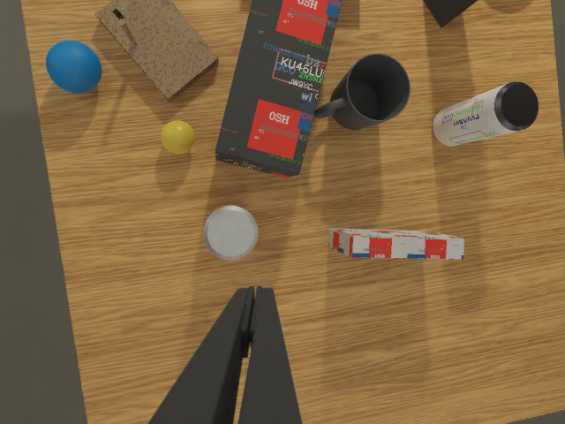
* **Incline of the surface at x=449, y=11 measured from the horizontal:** 90°
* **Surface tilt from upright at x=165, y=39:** 90°
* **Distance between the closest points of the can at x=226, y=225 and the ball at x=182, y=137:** 7.7 centimeters
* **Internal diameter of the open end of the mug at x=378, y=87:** 7.4 centimeters
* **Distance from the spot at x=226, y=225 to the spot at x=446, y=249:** 25.4 centimeters
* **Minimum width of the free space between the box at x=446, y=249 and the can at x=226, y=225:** 10.8 centimeters
